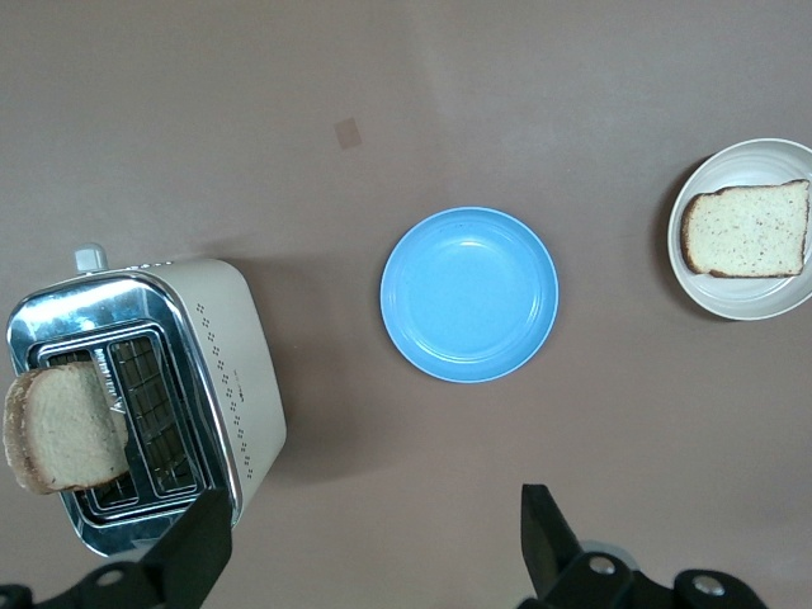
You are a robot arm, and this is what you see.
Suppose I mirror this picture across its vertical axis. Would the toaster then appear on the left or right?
right
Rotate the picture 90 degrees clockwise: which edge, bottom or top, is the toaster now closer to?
top
